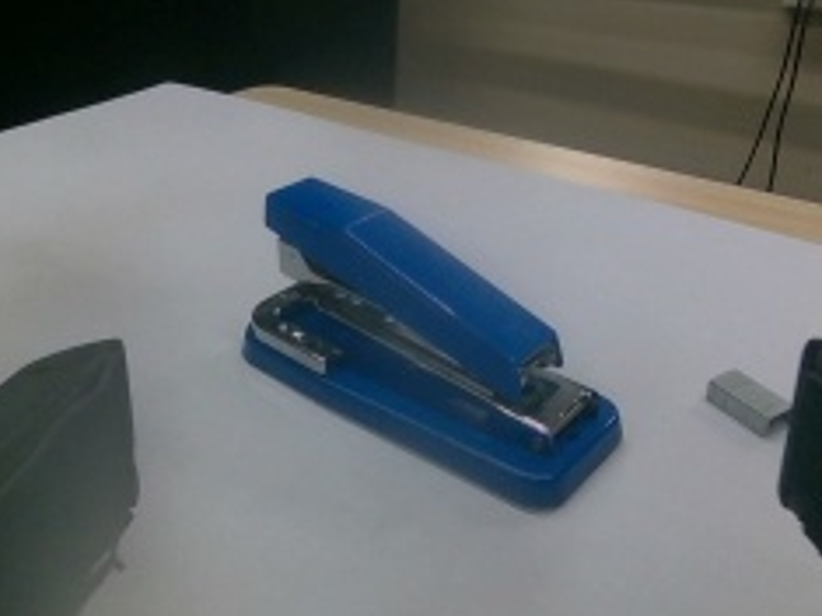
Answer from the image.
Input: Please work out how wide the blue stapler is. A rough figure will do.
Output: 0.06 metres.
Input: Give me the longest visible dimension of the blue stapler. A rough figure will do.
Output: 0.13 metres.
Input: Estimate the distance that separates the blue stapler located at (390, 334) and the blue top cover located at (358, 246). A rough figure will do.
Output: 0.03 metres.
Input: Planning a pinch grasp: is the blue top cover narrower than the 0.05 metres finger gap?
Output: Yes.
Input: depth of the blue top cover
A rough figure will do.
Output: 0.24 metres.
